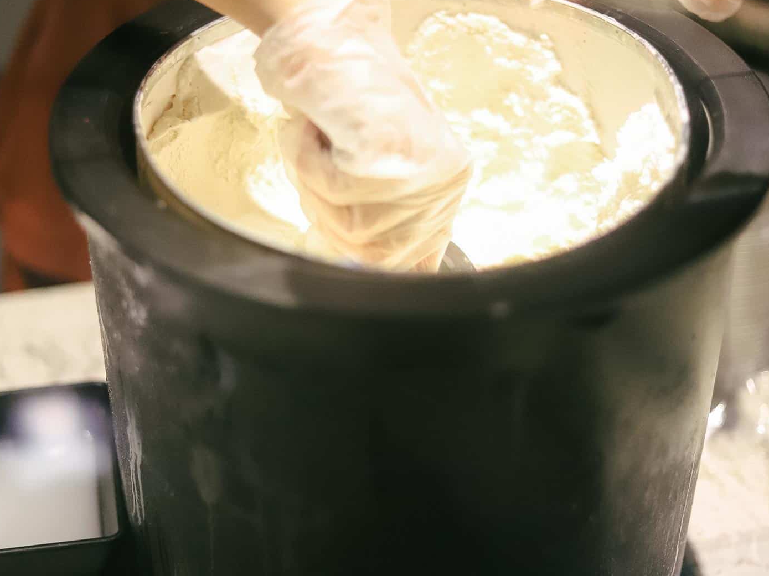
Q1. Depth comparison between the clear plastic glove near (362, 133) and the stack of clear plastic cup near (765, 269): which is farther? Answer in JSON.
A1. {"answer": "stack of clear plastic cup"}

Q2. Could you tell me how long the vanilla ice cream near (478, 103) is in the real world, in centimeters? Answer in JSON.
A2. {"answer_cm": 24.4}

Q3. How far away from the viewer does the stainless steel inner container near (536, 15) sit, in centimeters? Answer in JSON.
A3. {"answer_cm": 65.3}

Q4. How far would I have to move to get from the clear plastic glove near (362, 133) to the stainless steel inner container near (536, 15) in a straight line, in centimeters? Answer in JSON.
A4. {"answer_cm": 14.1}

